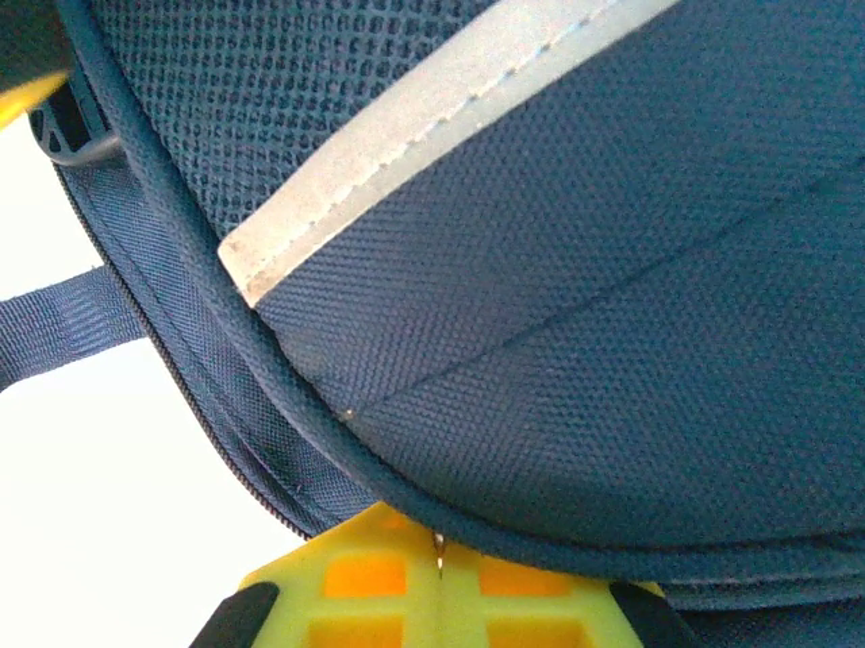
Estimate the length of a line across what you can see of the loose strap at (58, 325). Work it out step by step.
Physical size ~ 2.3 cm
Endpoints: (44, 288), (72, 361)
Apparent size = sqrt((72 - 44)**2 + (361 - 288)**2) = 78 px
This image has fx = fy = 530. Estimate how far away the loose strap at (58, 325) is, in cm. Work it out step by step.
Depth = focal length * physical size / apparent size = 530 * 2.3 / 78 = 15.6 cm
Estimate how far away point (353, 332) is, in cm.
6.6
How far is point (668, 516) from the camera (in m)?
0.063
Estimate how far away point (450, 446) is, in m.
0.067
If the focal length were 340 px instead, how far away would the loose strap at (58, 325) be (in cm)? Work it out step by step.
Depth = focal length * physical size / apparent size = 340 * 2.3 / 78 = 10.0 cm
